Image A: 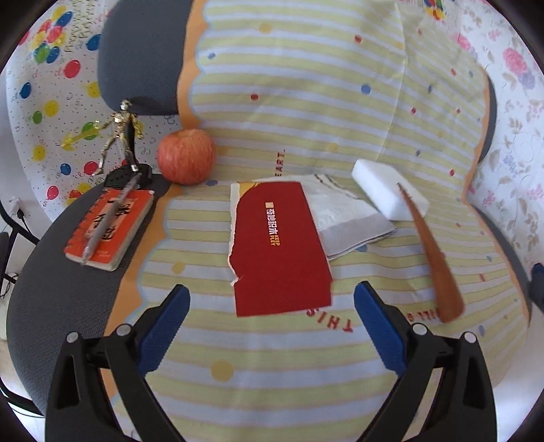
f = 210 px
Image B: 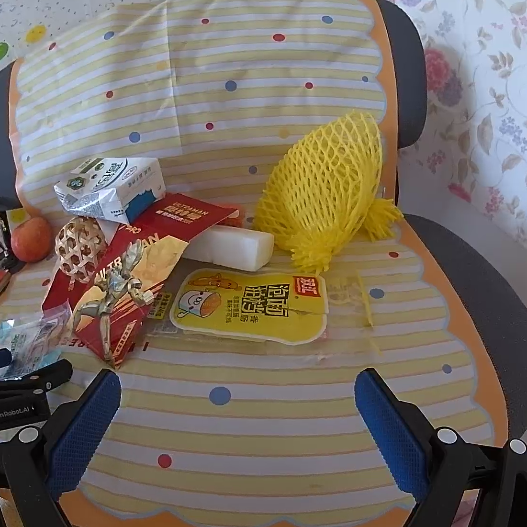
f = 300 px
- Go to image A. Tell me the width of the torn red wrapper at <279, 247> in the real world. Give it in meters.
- approx. 0.076 m
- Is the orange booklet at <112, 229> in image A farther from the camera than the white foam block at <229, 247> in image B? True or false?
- false
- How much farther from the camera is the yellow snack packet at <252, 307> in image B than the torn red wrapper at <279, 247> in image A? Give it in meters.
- 0.063 m
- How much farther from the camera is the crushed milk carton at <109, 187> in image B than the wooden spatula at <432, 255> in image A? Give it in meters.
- 0.093 m
